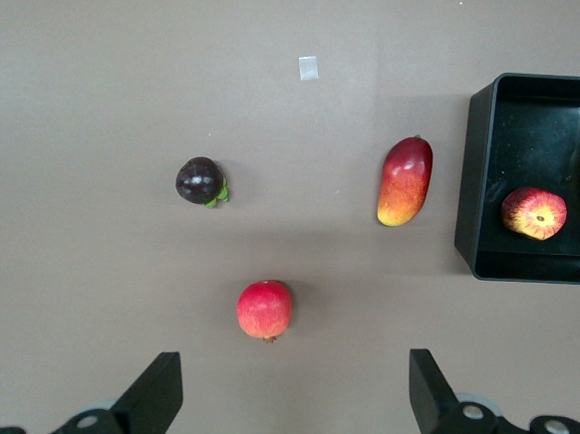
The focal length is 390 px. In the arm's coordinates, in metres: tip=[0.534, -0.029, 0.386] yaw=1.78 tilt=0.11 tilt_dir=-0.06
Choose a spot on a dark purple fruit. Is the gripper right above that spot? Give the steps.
Dark purple fruit: pixel (200, 183)
Where the gripper would land: (322, 204)
Gap right in the image ≈ -0.154 m
Gap up in the image ≈ 0.040 m
Image right, in the arm's axes = (cos(yaw), sin(yaw)) = (cos(1.78), sin(1.78)) = (-0.208, 0.978)
Image up, in the arm's axes = (-sin(yaw), cos(yaw)) = (-0.978, -0.208)
Move = gap right × image right + gap up × image up = -0.154 × (-0.208, 0.978) + 0.040 × (-0.978, -0.208) = (-0.007, -0.159) m
Goal = tip + move = (0.534, -0.029) + (-0.007, -0.159) = (0.527, -0.188) m
Distance to move = √((-0.007)² + (-0.159)²) = 0.159 m
Lined up (within 0.02 m)? 0.159 ≥ 0.02, so no
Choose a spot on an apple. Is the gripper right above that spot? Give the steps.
Apple: pixel (532, 211)
Where the gripper would land: (322, 204)
Gap right in the image ≈ 0.269 m
Gap up in the image ≈ -0.004 m
Image right, in the arm's axes = (cos(yaw), sin(yaw)) = (cos(1.78), sin(1.78)) = (-0.208, 0.978)
Image up, in the arm's axes = (-sin(yaw), cos(yaw)) = (-0.978, -0.208)
Move = gap right × image right + gap up × image up = 0.269 × (-0.208, 0.978) + (-0.004) × (-0.978, -0.208) = (-0.052, 0.264) m
Goal = tip + move = (0.534, -0.029) + (-0.052, 0.264) = (0.482, 0.235) m
Distance to move = √((-0.052)² + 0.264²) = 0.269 m
Lined up (within 0.02 m)? 0.269 ≥ 0.02, so no
